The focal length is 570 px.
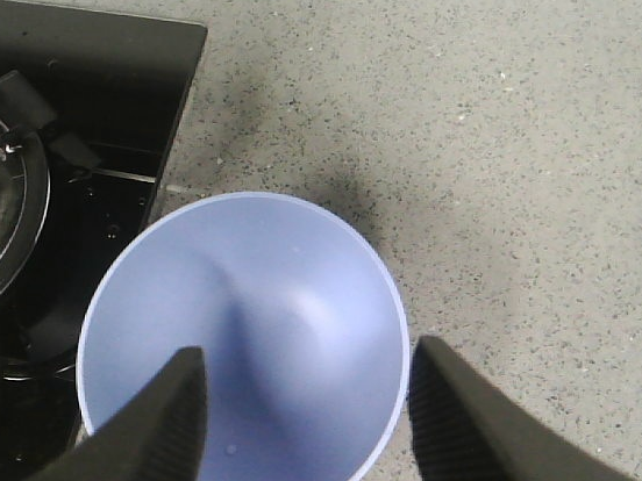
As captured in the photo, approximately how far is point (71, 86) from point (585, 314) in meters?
0.351

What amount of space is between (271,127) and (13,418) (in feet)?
0.743

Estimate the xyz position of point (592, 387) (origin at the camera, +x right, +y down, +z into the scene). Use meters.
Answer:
(0.142, 0.077, 0.304)

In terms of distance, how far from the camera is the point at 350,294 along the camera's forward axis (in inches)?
11.58

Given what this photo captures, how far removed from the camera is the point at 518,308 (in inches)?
12.59

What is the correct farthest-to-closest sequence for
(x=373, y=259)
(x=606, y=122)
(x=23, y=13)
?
(x=23, y=13) > (x=606, y=122) > (x=373, y=259)

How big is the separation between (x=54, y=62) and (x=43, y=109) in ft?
0.215

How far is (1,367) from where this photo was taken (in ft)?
1.070

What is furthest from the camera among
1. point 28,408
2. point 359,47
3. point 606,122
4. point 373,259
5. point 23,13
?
point 23,13

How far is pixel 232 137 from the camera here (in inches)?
14.46

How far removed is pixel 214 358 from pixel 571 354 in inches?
7.56

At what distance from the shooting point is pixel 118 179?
359 mm

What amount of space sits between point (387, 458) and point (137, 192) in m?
0.215

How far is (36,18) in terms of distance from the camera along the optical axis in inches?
15.86

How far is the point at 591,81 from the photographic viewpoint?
1.183 feet

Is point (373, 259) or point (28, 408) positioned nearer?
point (373, 259)

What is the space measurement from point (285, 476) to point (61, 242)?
200mm

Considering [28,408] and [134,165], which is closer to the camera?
[28,408]

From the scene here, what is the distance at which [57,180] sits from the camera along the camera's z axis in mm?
361

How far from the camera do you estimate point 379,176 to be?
1.152 ft

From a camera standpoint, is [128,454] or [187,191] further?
[187,191]

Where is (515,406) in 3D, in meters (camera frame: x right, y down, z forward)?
(0.029, 0.024, 0.086)

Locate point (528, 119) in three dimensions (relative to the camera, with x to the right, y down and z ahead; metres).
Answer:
(0.128, -0.075, 0.356)
